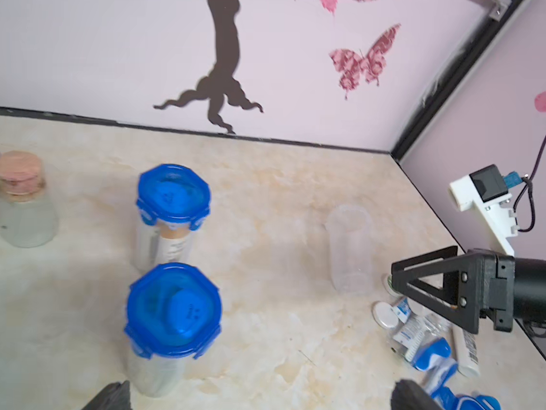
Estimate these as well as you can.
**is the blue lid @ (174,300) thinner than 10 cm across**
yes

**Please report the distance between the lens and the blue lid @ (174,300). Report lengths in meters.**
Its depth is about 0.297 m.

